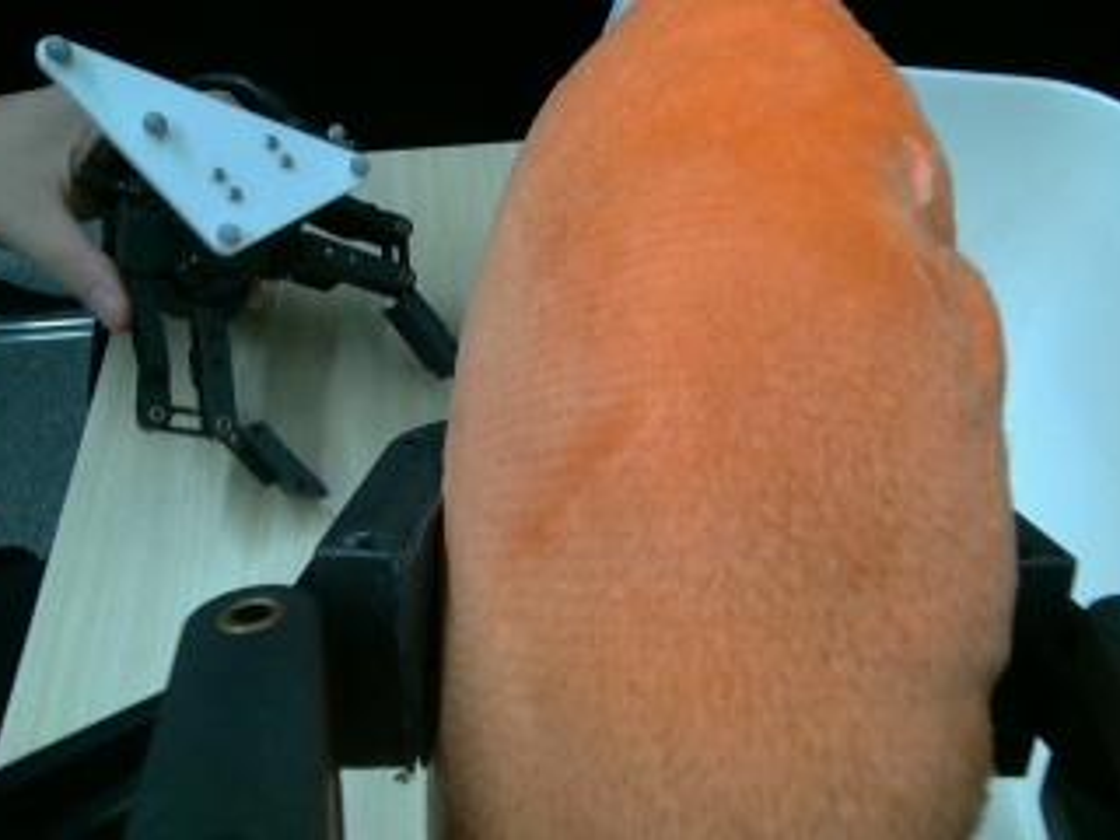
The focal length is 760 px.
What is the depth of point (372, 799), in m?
0.253
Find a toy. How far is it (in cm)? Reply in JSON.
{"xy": [722, 435], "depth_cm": 6.1}
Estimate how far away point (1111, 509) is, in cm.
24.0
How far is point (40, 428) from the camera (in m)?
1.125
